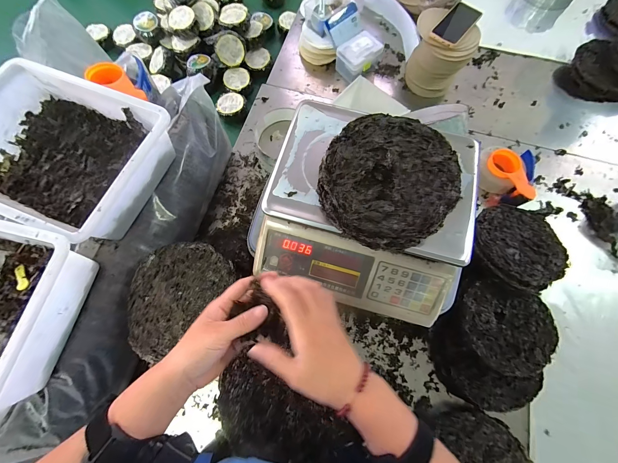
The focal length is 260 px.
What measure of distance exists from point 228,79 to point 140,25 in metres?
0.66

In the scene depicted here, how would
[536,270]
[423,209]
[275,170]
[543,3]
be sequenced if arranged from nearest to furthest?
[423,209], [275,170], [536,270], [543,3]

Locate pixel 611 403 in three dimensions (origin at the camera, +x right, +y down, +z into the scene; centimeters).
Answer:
(68.9, 39.2, 59.8)

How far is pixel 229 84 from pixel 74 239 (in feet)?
4.79

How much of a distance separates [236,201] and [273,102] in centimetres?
35.8

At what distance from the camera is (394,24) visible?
34.96 inches

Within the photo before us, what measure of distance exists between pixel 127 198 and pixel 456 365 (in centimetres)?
74.3

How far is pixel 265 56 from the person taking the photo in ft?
5.37

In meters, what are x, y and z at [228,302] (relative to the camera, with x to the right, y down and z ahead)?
(-0.095, 0.083, 0.310)

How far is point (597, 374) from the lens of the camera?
2.049 feet

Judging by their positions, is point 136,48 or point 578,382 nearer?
point 578,382

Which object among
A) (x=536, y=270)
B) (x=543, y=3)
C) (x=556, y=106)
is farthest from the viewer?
(x=543, y=3)

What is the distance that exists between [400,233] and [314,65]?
2.437ft

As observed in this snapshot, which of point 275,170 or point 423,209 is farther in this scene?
point 275,170

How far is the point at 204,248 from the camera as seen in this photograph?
1.634 feet

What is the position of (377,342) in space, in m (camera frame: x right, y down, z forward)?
(0.160, 0.260, 0.616)

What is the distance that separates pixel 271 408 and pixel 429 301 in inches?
11.53

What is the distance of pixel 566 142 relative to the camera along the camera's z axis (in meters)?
0.76

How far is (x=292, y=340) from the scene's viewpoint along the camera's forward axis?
0.889 feet

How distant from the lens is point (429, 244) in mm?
408

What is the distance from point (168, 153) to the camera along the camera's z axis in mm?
550

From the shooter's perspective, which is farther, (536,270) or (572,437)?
(572,437)

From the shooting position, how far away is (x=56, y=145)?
0.54 m
